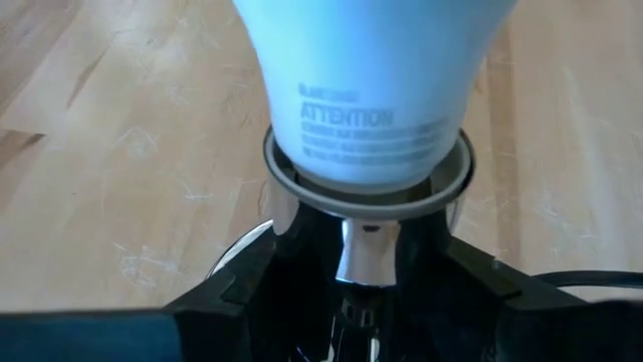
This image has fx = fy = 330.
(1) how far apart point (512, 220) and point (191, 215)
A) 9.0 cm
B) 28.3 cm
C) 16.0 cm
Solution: C) 16.0 cm
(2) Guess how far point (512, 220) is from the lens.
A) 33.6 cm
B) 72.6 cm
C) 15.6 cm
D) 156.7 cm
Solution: C) 15.6 cm
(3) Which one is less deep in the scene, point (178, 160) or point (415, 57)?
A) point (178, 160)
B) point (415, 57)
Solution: B) point (415, 57)
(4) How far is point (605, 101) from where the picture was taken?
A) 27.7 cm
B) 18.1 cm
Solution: B) 18.1 cm
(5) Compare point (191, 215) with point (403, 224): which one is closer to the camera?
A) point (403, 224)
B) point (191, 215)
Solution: A) point (403, 224)
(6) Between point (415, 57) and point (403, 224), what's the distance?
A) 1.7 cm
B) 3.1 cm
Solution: B) 3.1 cm
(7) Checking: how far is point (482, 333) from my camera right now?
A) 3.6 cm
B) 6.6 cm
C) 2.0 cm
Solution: B) 6.6 cm
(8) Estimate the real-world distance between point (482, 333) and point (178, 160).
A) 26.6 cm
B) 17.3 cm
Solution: B) 17.3 cm
